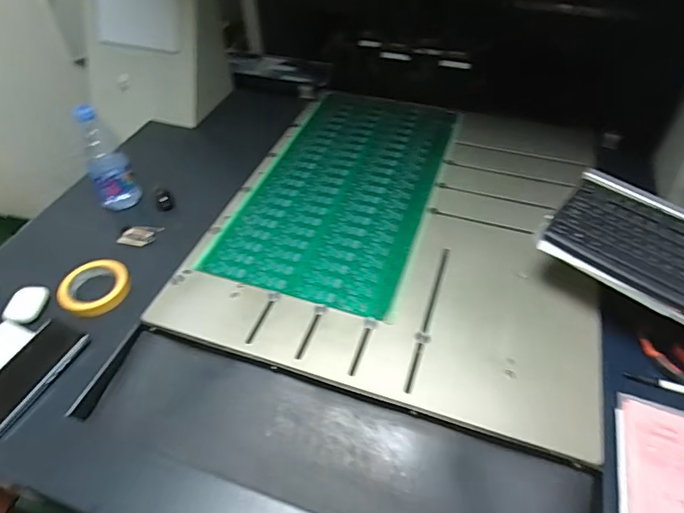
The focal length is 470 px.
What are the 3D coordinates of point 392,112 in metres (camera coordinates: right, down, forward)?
(0.119, -0.338, 1.094)

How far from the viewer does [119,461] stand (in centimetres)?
59.7

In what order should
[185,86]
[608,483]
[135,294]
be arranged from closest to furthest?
[608,483] < [135,294] < [185,86]

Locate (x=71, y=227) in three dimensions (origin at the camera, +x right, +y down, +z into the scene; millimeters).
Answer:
(-495, -54, 856)

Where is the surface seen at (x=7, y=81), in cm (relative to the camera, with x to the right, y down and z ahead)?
(-112.4, -58.9, 156.6)

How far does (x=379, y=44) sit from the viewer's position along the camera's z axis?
113.1cm

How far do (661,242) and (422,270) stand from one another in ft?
1.086

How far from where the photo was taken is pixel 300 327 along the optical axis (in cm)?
68.8

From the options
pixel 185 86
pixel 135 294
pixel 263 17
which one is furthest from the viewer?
pixel 263 17

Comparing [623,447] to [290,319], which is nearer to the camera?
[623,447]

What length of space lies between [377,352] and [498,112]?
27.37 inches

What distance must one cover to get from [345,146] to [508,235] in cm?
39.7

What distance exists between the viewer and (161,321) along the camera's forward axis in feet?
2.306

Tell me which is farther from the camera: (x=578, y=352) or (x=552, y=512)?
(x=578, y=352)

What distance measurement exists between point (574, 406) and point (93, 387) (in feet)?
2.143

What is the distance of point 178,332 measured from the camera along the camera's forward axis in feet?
2.260

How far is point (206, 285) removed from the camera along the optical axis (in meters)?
0.748

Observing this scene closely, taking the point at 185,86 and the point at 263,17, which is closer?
the point at 185,86

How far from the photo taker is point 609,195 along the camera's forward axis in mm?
690

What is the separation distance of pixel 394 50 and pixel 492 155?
0.372 meters

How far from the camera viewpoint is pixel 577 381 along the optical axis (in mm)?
626

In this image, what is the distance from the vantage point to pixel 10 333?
0.688m

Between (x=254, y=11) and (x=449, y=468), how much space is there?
4.493 feet
